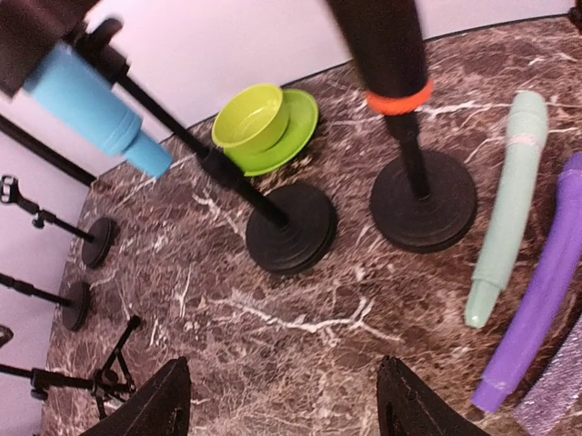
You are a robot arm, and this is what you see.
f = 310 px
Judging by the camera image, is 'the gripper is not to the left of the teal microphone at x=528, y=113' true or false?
False
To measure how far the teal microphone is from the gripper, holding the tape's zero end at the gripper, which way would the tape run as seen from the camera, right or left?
Right
